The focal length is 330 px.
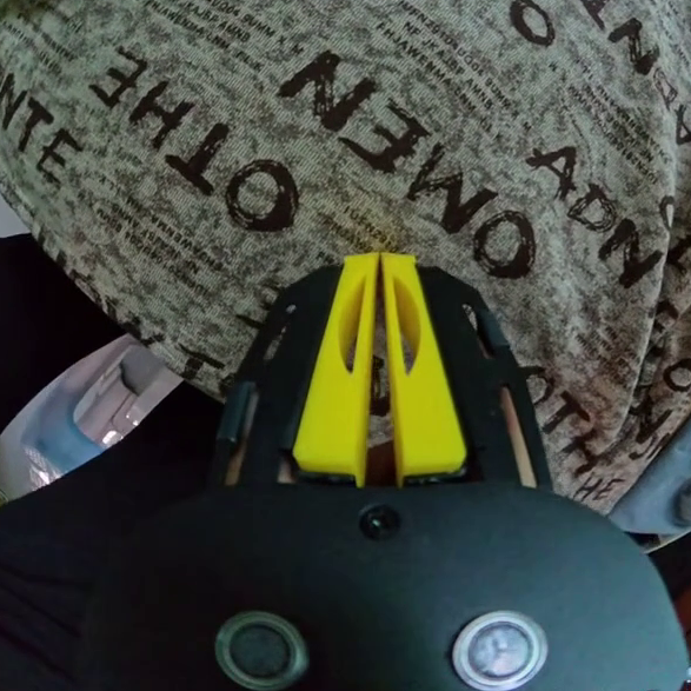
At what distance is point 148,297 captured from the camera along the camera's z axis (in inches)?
7.25

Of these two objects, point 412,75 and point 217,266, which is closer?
point 412,75

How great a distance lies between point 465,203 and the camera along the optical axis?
15.9 centimetres

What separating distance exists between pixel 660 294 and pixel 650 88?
0.502 ft

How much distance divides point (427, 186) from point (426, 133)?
2.9cm

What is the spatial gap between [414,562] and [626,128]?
25.1 cm

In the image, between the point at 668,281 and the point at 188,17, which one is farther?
the point at 668,281

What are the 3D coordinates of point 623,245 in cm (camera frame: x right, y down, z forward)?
(18.4, -5.8, 16.1)

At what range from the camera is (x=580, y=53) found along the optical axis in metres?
0.11

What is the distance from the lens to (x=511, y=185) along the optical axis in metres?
0.15

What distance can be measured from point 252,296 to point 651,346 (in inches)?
11.56

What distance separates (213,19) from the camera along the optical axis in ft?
0.37

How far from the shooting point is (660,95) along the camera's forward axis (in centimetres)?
11.1

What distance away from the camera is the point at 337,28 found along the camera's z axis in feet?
0.38

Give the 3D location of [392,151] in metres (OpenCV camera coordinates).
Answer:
(0.023, -0.099, 0.148)

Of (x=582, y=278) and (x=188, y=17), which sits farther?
(x=582, y=278)

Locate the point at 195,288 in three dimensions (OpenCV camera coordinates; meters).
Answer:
(-0.088, -0.030, 0.182)

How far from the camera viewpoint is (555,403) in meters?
0.22

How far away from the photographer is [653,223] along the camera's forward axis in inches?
5.82

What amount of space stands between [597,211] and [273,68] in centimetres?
21.1

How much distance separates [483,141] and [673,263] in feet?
0.59
